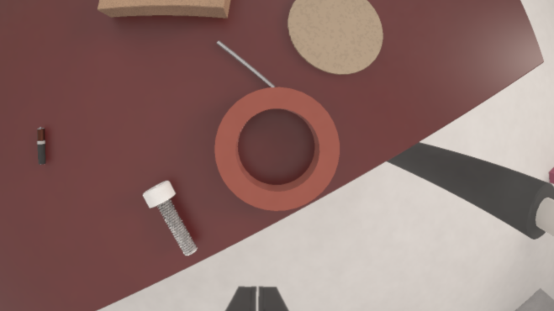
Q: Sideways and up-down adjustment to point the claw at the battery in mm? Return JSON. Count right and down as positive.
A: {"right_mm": -258, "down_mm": -57}
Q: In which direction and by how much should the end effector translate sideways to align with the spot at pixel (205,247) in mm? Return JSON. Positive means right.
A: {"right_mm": -58}
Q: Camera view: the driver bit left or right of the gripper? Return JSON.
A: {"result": "left"}
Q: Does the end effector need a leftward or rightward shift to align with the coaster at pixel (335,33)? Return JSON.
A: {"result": "right"}
